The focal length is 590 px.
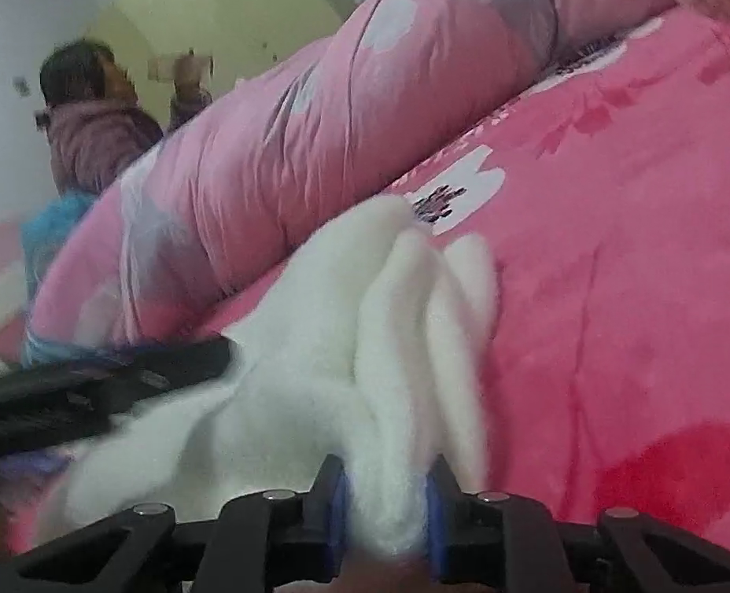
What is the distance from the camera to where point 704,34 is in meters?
0.471

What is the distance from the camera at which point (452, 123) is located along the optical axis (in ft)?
2.443

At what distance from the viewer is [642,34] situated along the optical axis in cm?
64.1

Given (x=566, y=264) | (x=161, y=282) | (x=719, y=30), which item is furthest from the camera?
(x=161, y=282)

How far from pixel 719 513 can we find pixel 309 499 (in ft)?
0.268

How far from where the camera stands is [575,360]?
18.8cm

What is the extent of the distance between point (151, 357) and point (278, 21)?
2.299m

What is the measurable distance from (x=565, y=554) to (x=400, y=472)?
0.050 m

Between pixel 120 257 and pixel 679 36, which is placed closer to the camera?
pixel 679 36

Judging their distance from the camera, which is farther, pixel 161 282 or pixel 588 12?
pixel 161 282

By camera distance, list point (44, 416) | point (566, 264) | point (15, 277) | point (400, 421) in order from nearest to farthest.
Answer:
point (400, 421)
point (44, 416)
point (566, 264)
point (15, 277)

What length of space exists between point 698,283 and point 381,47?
2.102ft

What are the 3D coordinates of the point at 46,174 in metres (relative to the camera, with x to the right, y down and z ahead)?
(-1.160, -0.462, 1.894)

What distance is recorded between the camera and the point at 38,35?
217.1 cm

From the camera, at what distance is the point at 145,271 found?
815 mm

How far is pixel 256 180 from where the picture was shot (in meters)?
0.761

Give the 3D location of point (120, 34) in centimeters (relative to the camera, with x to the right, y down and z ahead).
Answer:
(-105.5, -114.3, 221.2)

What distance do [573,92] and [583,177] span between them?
272mm

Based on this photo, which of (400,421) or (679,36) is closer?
(400,421)

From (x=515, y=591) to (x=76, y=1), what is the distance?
3.243 m

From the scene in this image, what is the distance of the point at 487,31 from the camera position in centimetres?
70.3

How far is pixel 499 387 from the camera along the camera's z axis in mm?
209

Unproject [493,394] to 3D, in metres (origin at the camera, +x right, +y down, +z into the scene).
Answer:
(0.046, 0.035, 0.207)
